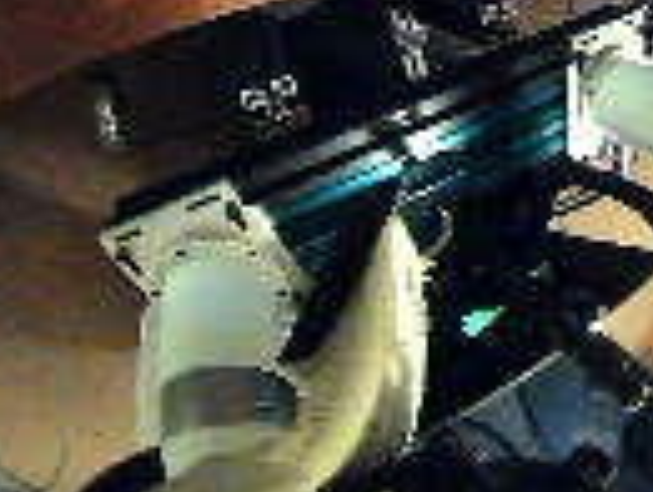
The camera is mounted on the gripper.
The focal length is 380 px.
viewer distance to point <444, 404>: 32.8 centimetres.
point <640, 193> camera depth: 22.2 centimetres.
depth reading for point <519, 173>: 38.4 centimetres.
